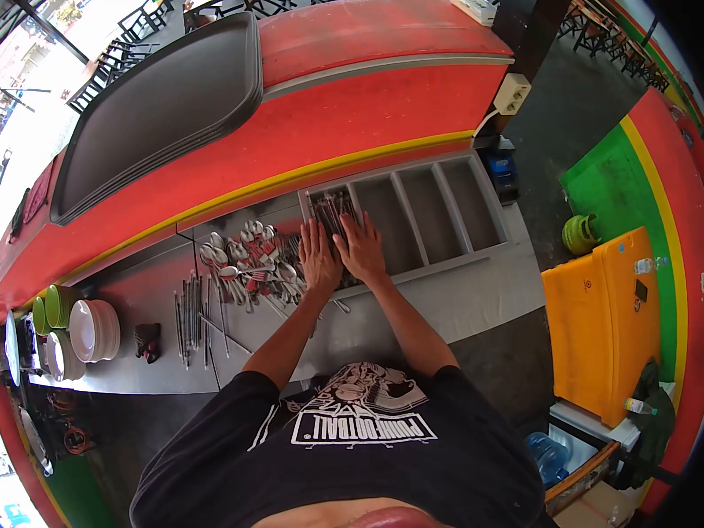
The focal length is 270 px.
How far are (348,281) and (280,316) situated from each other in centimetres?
22.3

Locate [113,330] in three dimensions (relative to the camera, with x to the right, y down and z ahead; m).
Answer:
(-0.820, 0.238, 0.639)

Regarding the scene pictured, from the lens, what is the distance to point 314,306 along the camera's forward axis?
52.1 centimetres

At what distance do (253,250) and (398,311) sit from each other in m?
0.406

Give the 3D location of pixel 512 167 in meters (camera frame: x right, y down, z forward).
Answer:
(0.465, -0.272, 0.636)

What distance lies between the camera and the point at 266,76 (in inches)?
13.82

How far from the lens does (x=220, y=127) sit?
285 mm

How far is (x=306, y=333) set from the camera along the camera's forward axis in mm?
487

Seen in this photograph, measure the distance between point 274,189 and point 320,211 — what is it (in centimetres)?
13.3

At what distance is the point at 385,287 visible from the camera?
1.756 feet

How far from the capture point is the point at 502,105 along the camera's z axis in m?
0.473

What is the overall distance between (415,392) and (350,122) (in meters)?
0.526

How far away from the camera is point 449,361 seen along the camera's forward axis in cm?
41.9

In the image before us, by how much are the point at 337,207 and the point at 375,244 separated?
5.34 inches

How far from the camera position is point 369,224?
61.7cm

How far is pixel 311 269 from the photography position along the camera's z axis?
0.580 meters

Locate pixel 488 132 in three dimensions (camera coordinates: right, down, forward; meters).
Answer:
(0.405, -0.373, 0.641)
